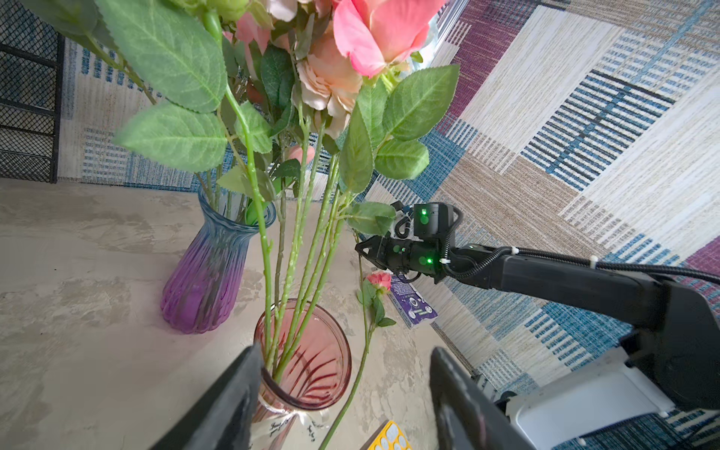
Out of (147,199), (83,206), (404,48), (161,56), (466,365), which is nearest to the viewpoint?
(161,56)

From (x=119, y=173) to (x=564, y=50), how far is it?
106.4 centimetres

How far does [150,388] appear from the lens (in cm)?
32.3

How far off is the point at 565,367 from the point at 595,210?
358 millimetres

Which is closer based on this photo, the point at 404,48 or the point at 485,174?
the point at 404,48

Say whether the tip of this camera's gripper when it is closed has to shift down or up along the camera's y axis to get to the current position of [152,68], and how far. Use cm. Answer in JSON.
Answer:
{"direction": "up", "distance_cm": 11.4}

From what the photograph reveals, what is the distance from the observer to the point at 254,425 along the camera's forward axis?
23.5 cm

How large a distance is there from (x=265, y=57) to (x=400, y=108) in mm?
113

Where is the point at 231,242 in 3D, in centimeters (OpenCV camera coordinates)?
(-15.1, 3.1, 33.4)

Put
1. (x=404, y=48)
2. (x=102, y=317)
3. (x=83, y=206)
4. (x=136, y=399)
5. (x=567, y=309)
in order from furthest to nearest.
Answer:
(x=567, y=309) → (x=83, y=206) → (x=102, y=317) → (x=136, y=399) → (x=404, y=48)

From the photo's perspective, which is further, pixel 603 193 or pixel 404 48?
pixel 603 193

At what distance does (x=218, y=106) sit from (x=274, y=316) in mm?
175

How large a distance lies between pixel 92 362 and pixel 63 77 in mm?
396

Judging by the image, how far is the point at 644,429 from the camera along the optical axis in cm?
52.9

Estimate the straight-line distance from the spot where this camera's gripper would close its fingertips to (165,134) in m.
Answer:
0.13

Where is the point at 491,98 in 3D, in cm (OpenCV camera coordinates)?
(41.6, -31.7, 71.5)

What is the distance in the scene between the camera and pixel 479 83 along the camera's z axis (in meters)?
0.74

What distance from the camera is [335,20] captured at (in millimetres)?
144

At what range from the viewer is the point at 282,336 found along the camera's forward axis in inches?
10.14

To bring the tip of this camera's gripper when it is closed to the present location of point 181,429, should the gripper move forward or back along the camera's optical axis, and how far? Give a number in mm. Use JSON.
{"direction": "back", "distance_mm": 37}

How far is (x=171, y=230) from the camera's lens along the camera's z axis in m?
0.52

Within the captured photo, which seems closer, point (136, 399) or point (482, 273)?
point (136, 399)

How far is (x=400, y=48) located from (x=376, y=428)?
526mm

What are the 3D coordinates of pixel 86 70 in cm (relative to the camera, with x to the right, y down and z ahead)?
(-43.9, -23.3, 42.4)

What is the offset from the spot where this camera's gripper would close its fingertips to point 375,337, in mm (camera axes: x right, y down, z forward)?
(73, 218, 511)

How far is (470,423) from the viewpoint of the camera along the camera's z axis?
70mm

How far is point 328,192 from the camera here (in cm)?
25.0
